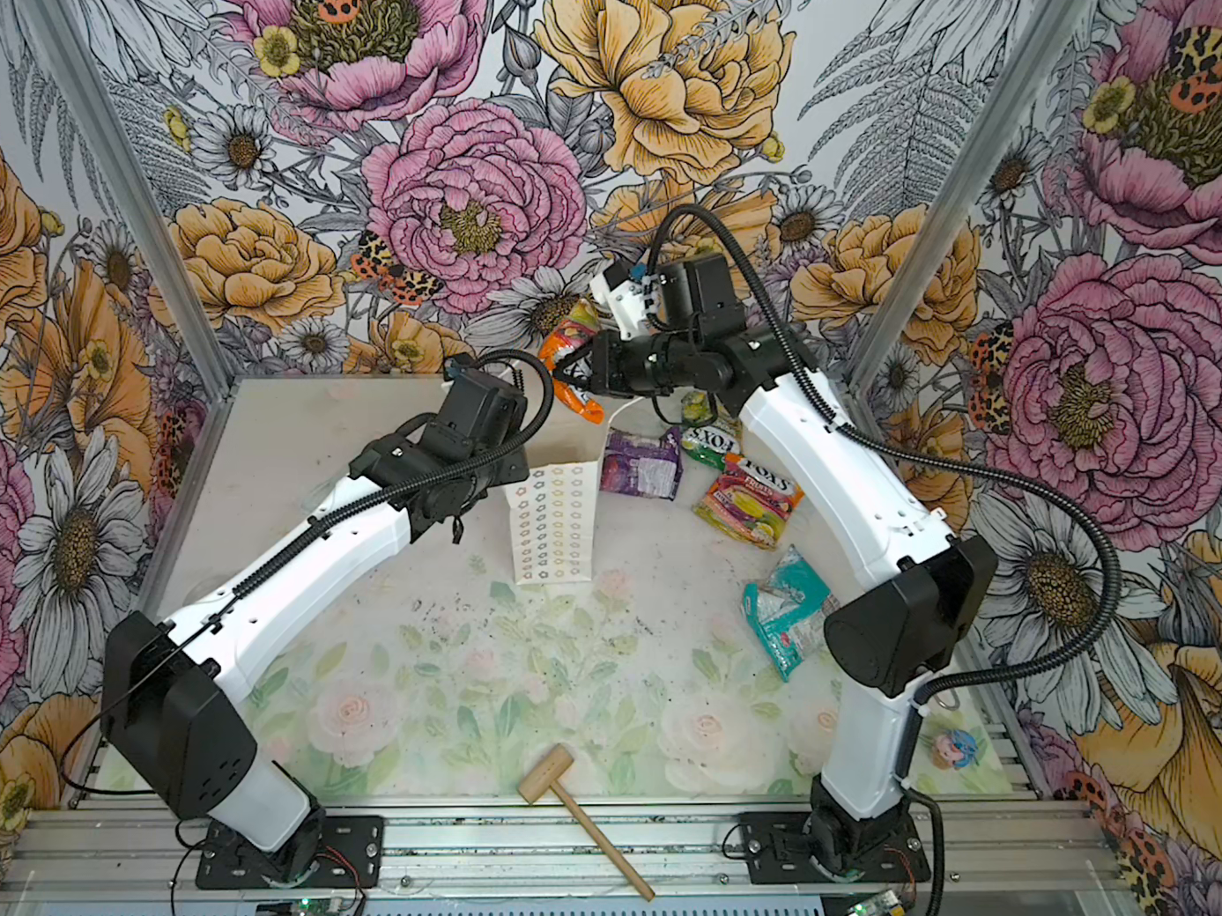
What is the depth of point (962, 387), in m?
1.00
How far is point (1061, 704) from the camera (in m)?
0.83
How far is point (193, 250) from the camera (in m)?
1.07
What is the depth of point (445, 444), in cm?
59.6
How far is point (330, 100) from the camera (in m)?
0.90
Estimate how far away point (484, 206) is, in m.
1.01
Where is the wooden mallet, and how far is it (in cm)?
(548, 771), 79.3 cm
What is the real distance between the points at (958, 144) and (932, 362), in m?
0.32
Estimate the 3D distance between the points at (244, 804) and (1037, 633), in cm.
95.1
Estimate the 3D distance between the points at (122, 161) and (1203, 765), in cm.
143.2
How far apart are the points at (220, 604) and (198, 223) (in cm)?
78.3
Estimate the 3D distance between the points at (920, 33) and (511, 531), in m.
0.81
